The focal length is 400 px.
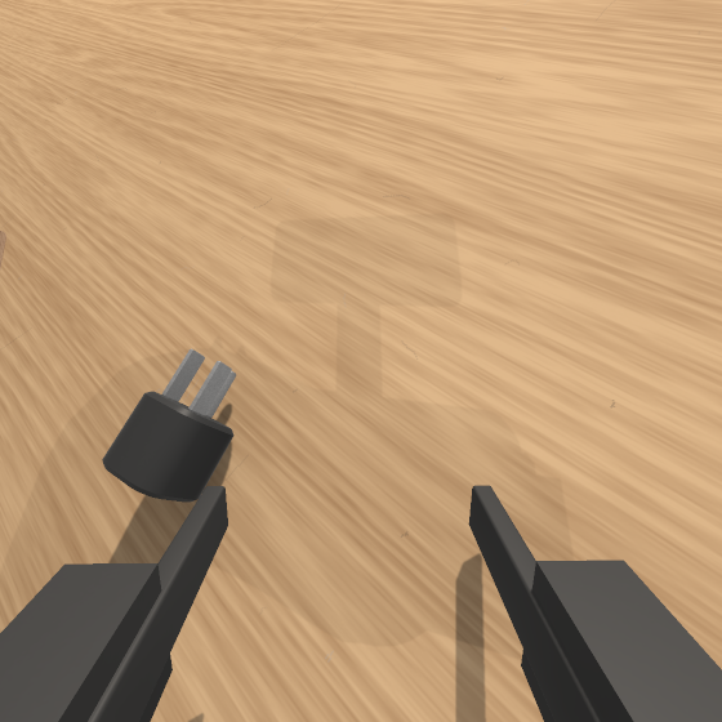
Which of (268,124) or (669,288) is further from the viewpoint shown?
(268,124)

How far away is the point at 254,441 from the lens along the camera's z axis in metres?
0.135

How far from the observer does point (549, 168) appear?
143 millimetres

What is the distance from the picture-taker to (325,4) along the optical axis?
0.238 m

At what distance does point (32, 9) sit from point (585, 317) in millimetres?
619

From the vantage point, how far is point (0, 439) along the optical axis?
0.173m

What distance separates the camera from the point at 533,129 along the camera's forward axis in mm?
152

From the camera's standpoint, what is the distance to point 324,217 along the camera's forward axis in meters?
0.167

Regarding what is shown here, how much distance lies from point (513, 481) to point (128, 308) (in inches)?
6.85

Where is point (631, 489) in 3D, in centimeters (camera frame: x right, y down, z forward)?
(6.6, 3.1, 9.8)

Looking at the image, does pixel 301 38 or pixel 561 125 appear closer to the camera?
pixel 561 125

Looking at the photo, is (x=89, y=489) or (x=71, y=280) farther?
(x=71, y=280)

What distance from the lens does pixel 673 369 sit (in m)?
0.106

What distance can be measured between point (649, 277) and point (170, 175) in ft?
0.732

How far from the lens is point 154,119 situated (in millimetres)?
245

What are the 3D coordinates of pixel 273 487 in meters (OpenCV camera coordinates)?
(-0.027, 0.040, 0.126)

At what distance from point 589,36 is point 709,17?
0.039 m
